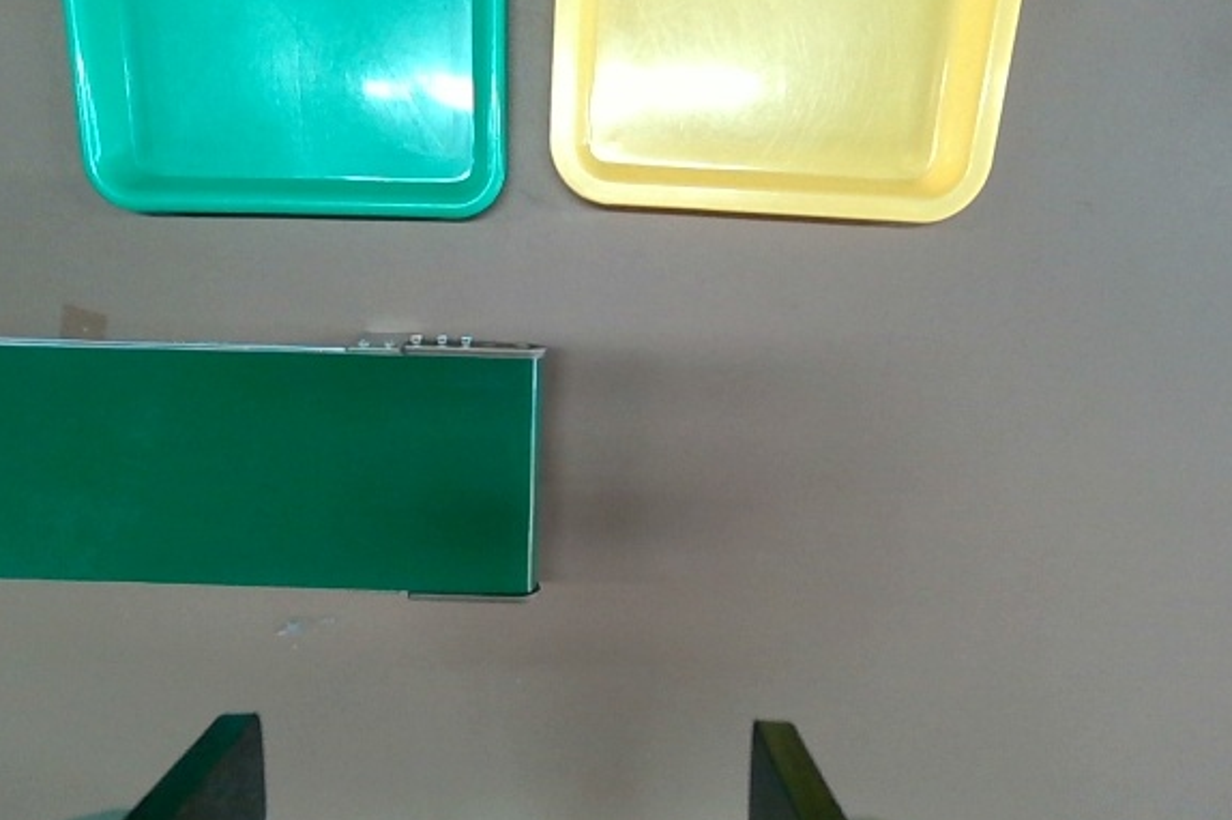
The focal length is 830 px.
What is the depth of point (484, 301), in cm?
54.2
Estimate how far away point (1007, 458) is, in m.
0.572
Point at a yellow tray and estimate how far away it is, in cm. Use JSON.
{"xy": [778, 63], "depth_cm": 50.2}
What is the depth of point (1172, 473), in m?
0.576
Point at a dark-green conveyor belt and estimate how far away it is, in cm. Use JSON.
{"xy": [200, 458], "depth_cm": 49.5}
